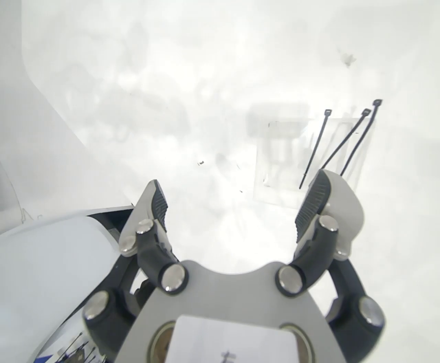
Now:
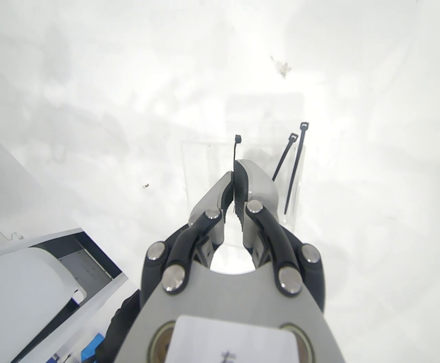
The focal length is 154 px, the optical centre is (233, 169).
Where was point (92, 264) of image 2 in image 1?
hidden
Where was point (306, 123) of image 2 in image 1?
[379, 100]
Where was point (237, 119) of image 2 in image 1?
[298, 104]
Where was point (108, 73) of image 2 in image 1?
[181, 63]
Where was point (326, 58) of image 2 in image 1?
[388, 51]
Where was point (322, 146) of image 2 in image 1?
[377, 126]
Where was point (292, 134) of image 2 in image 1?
[365, 110]
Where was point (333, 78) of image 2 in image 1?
[394, 68]
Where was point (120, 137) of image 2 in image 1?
[183, 119]
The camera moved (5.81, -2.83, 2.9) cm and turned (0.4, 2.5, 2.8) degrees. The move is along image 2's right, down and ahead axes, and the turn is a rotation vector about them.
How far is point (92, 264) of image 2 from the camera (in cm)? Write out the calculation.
In image 1: hidden, so can't triangulate
Depth by eye ≈ 57.0 cm
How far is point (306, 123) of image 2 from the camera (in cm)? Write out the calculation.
In image 1: (379, 100)
Lens distortion: small
Without the rotation = (379, 100) rotated by (-0.4, -2.5, -2.8) degrees = (363, 97)
Disparity in x = 363 - 306 = 57 px
Pixels from centre = 363 - 233 = 130 px
Depth = (focal length · move right - pixels from centre · move ahead) / disparity = (154 · 5.81 - 130 · 2.9) / 57 = (894.74 - 377) / 57 = 517.74 / 57 = 9.1 cm
